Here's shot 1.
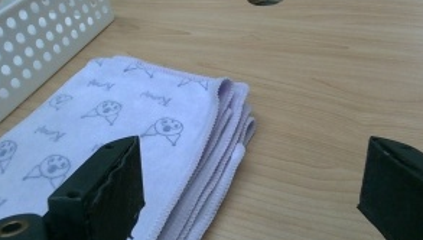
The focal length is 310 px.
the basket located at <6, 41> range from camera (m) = 0.30
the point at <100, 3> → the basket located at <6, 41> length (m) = 0.13
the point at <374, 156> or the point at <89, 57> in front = point at <374, 156>
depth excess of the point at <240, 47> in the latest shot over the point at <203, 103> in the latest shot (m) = 0.09
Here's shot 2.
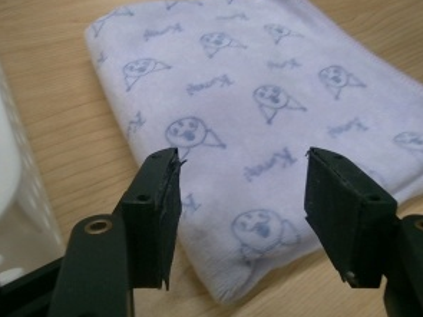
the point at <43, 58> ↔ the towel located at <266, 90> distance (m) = 0.16
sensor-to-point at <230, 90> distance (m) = 0.17
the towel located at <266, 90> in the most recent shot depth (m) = 0.18
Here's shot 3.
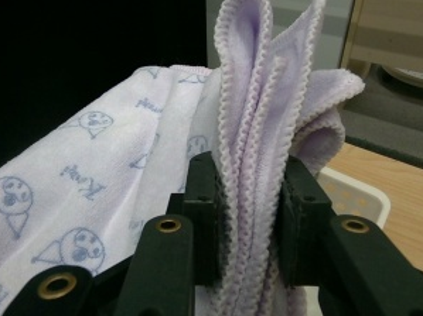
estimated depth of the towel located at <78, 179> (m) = 0.15
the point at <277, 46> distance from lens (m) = 0.11
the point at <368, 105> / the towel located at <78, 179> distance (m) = 1.69
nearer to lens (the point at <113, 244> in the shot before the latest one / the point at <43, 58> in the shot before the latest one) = point at <113, 244> in the shot before the latest one
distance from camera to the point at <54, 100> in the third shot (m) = 1.37
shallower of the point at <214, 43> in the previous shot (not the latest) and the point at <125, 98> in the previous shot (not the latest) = point at <125, 98> in the previous shot (not the latest)
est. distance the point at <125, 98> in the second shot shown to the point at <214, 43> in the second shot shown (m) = 0.07
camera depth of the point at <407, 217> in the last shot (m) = 0.34
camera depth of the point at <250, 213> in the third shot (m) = 0.08
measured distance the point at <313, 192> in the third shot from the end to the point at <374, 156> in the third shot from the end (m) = 0.13
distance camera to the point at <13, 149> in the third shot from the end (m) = 0.23
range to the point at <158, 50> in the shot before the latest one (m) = 0.19
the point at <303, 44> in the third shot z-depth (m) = 0.10
